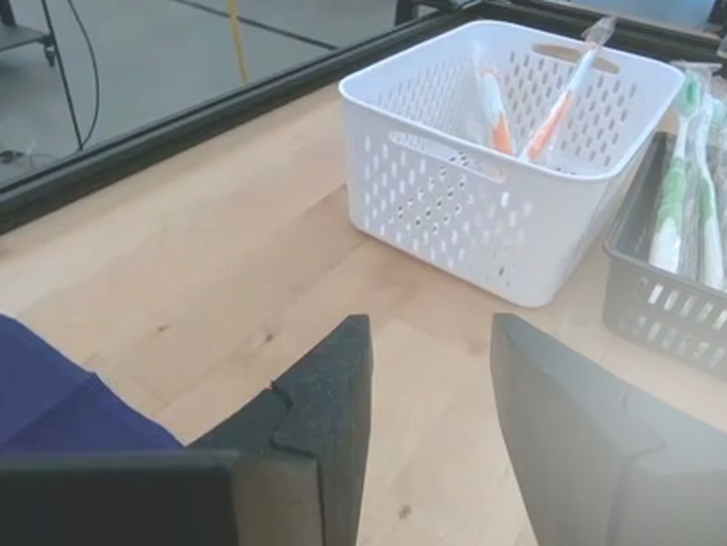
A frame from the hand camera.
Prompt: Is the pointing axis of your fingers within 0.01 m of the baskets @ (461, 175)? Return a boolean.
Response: false

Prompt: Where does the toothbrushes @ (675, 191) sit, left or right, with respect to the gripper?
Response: Going by the photo, right.

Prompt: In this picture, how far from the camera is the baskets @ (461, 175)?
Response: 0.264 m, roughly.

